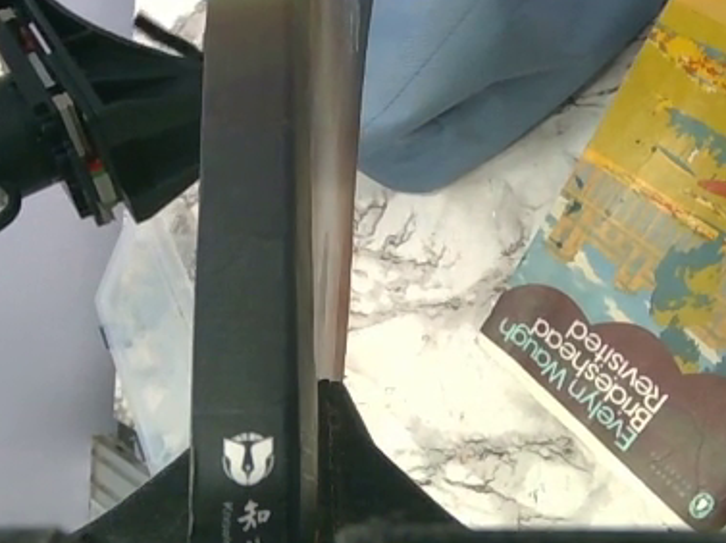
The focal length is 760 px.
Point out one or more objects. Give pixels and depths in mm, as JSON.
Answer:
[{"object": "Evelyn Waugh paperback", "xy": [707, 334], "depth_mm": 278}]

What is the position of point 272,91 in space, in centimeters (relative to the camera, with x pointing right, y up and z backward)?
(-1.1, 2.1, -9.0)

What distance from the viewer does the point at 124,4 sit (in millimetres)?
772

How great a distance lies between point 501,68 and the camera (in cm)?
30.4

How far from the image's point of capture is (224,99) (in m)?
0.09

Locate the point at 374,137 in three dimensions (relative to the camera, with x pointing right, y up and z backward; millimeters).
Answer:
(5, 62, -354)

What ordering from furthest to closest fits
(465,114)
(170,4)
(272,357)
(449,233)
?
(170,4) → (449,233) → (465,114) → (272,357)

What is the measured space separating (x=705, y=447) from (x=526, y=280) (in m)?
0.10

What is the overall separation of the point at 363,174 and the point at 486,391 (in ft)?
0.53

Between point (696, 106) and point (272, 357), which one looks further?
point (696, 106)

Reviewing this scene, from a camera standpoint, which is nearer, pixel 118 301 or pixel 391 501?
pixel 391 501

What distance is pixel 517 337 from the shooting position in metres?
0.34

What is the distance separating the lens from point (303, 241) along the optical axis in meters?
0.09

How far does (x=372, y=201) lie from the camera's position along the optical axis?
0.46 m

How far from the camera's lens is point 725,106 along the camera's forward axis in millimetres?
272

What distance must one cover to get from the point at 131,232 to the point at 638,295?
0.45m

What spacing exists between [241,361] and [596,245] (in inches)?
10.04

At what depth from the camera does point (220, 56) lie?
9.2 cm
